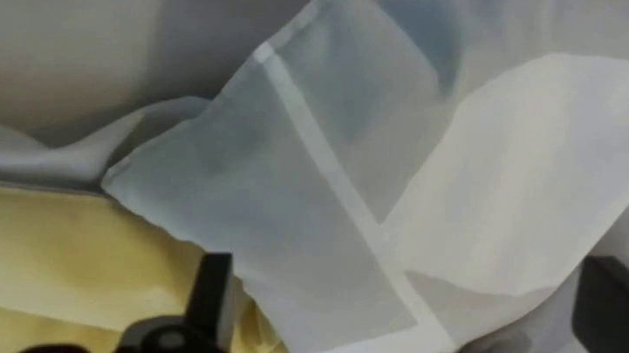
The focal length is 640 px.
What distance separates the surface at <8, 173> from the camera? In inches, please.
Approximately 7.8 in.
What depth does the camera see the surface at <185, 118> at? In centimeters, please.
Approximately 22.7 cm.
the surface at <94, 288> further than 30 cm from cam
No.
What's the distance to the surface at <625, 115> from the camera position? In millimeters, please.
Approximately 234 mm.
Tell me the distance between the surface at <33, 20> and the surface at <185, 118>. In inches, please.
Approximately 2.3 in.
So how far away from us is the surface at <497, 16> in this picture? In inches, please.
Approximately 8.6 in.
